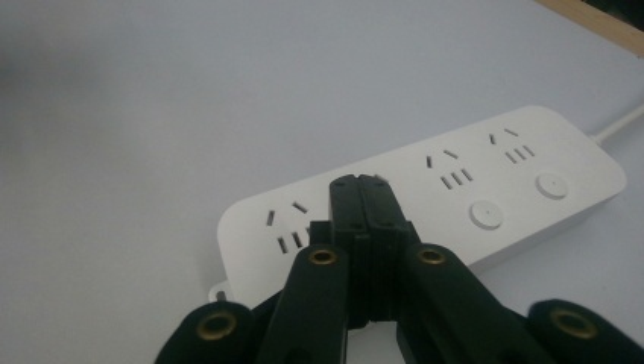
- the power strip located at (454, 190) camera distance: 0.158 m.
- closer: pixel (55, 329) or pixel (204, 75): Pixel (55, 329).
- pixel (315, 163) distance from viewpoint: 0.203 m.
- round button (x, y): (485, 213)
